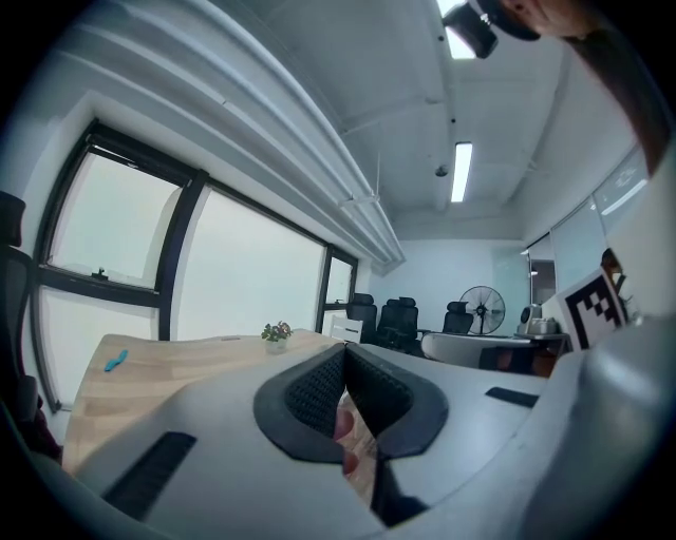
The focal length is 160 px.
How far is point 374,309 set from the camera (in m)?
2.300

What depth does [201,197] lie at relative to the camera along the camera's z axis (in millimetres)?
880

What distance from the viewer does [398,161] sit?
2.290 m

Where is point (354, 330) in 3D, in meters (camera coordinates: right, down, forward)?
(0.153, 0.692, 1.677)

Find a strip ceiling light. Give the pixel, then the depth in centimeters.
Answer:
[463,173], 163.6 centimeters

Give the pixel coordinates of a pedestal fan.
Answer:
[486,312]

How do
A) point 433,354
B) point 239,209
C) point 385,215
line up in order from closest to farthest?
point 433,354 → point 239,209 → point 385,215

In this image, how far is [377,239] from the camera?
247.0cm

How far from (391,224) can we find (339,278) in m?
2.153

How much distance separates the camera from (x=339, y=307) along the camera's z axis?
2.487 meters

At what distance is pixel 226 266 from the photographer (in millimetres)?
1126

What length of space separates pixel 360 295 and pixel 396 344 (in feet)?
2.995

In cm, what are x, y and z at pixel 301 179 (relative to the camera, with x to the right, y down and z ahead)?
(-34.0, -77.5, 126.9)

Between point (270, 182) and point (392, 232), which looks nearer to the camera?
point (270, 182)

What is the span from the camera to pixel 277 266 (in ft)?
5.135

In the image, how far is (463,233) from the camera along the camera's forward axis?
2.976 meters

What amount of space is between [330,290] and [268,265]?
1097 millimetres

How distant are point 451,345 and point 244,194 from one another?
1523 mm

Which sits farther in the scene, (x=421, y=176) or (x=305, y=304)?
(x=421, y=176)
